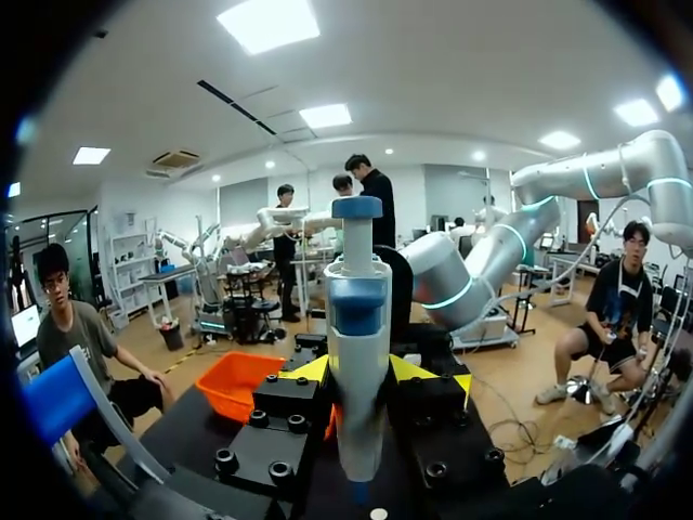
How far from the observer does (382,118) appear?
2692 mm

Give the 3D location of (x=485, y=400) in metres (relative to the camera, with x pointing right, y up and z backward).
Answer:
(0.872, -0.877, -1.195)

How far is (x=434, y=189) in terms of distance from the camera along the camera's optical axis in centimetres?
497.8

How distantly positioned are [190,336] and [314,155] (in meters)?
3.69

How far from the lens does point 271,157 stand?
3683 millimetres

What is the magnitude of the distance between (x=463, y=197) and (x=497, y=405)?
492.3cm

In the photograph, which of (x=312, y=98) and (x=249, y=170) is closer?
(x=312, y=98)

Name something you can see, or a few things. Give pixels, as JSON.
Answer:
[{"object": "pipette", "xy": [358, 416]}]

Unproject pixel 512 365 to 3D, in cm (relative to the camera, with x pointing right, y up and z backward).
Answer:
(131.1, -79.8, -148.7)

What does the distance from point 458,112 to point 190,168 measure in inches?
185.85

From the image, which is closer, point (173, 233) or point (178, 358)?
point (178, 358)

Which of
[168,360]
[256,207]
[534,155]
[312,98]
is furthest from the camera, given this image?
[256,207]

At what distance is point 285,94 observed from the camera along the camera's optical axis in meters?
1.84

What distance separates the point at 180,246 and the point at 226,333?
1148 millimetres

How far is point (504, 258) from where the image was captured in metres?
0.35

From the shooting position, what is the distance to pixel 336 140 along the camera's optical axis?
10.577 feet

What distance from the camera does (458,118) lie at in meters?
2.48

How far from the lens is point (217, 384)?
402 mm
